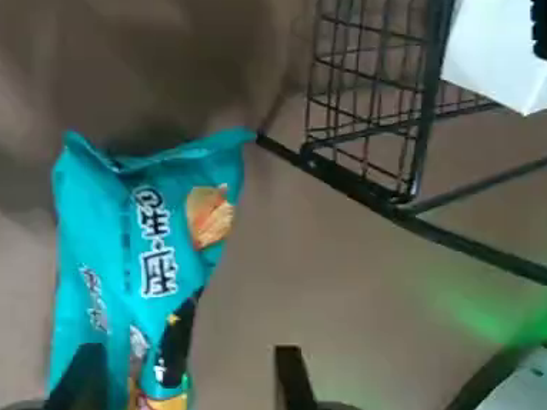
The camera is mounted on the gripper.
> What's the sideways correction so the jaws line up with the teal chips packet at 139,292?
Left 1.2 cm.
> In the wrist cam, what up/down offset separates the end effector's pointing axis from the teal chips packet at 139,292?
Up 2.9 cm.
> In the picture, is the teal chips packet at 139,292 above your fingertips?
Yes.
